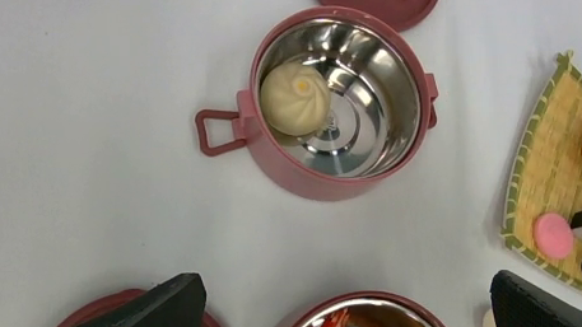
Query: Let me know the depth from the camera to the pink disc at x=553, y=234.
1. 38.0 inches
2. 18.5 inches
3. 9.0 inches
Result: 2.
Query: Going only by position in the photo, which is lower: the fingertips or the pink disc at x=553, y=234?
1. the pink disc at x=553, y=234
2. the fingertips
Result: 2.
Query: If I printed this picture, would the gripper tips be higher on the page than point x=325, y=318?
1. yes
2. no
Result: 1.
